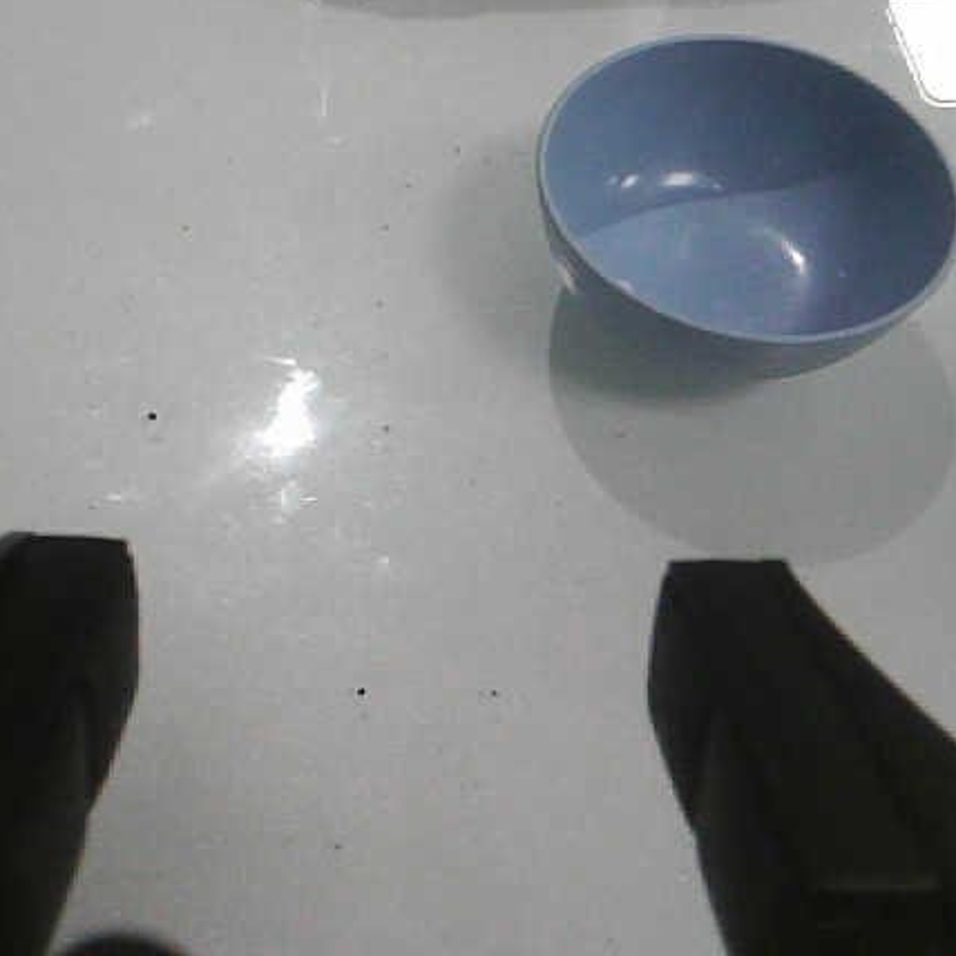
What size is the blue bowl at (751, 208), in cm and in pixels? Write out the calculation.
Physical size ≈ 13.1 cm
Edges: (540, 162), (953, 251)
Size in pixels = √((953 − 540)² + (251 − 162)²) = 422 px
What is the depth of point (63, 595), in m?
0.10
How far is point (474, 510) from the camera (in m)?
0.35
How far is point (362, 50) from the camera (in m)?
0.47
